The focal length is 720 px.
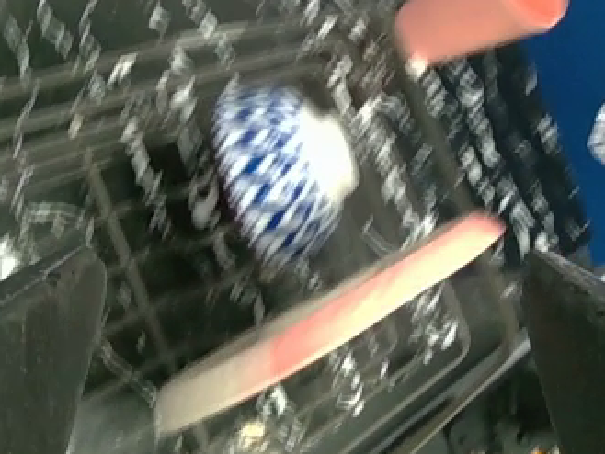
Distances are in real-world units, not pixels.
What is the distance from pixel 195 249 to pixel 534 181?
39.4 cm

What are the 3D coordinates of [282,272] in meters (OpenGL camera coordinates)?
(-0.014, -0.032, -0.518)

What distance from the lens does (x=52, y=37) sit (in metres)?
0.44

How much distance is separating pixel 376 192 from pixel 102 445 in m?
0.28

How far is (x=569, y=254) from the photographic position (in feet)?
2.41

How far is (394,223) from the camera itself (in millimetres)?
592

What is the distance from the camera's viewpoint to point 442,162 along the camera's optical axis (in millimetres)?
642

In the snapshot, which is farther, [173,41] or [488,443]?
[488,443]

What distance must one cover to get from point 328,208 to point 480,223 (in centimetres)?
9.7

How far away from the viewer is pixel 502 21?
547 mm

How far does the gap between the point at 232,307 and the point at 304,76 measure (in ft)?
0.63

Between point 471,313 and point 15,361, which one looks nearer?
point 15,361

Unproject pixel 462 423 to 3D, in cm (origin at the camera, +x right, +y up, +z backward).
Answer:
(12.9, -15.7, -58.6)

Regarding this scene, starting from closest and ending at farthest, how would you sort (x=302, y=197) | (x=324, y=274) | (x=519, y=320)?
(x=302, y=197) < (x=324, y=274) < (x=519, y=320)

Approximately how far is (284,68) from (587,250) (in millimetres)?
407

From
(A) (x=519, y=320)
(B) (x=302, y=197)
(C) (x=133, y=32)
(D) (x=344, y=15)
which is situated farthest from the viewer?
(A) (x=519, y=320)

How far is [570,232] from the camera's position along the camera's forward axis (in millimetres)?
742

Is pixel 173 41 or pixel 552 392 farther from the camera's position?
pixel 173 41

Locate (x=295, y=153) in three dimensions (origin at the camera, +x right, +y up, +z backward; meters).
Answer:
(-0.004, 0.041, -0.394)

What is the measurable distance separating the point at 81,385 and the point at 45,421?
0.02m

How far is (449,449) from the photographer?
58.0 centimetres

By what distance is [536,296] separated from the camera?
0.458ft

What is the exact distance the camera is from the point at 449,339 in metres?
0.61
